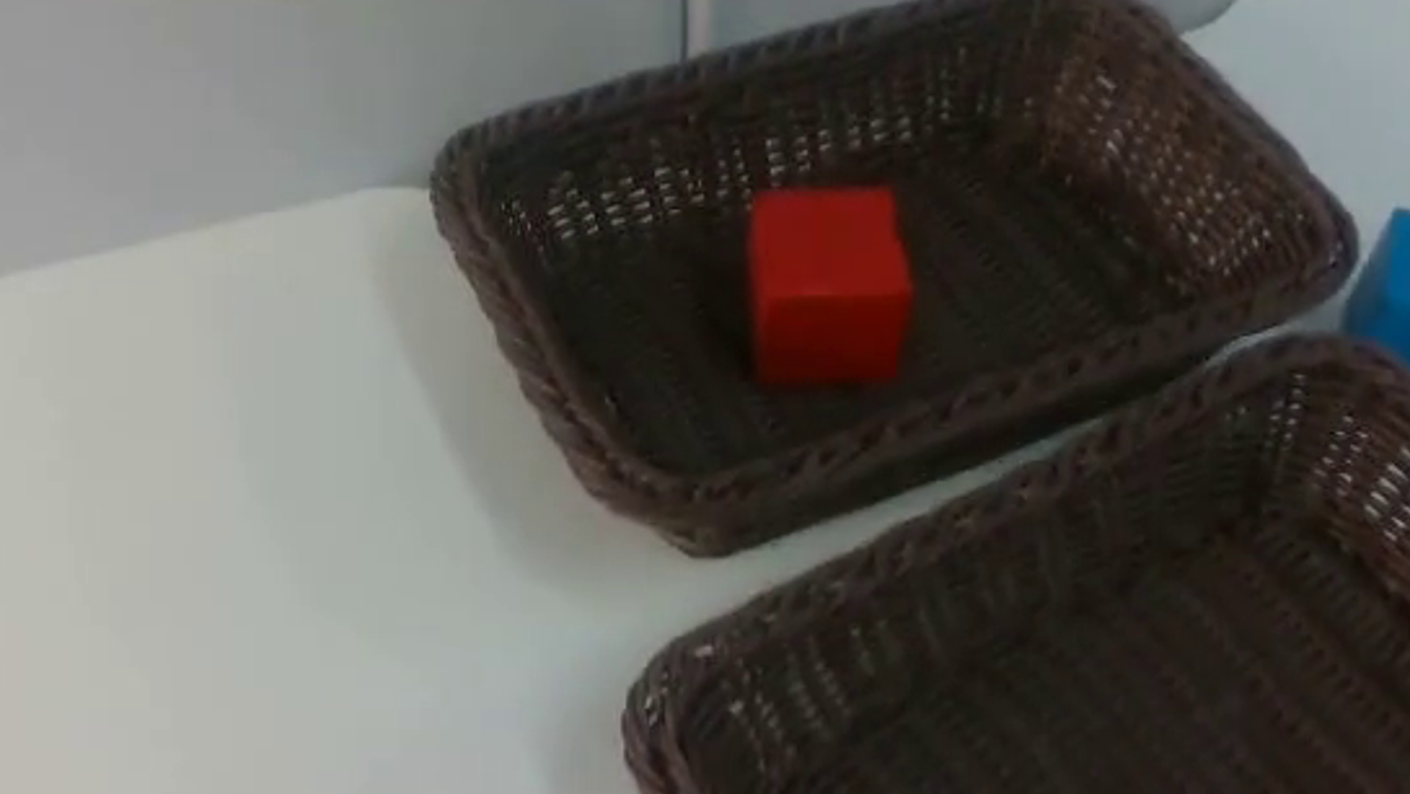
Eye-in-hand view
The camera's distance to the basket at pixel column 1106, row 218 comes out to 630 mm.
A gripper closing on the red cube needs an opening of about 53 mm.
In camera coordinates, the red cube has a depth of 537 mm.
